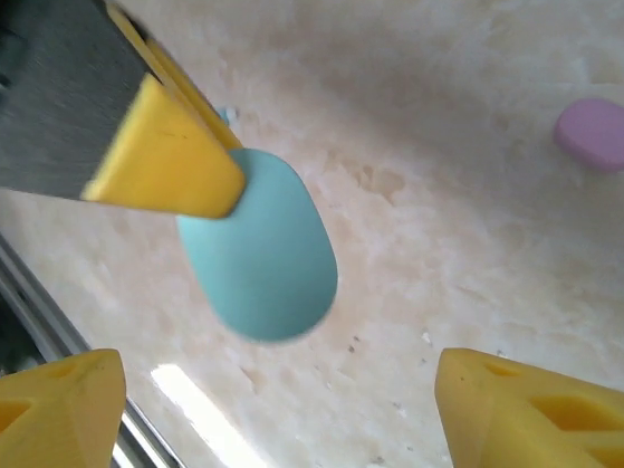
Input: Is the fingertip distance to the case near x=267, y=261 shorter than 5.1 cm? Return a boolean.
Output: true
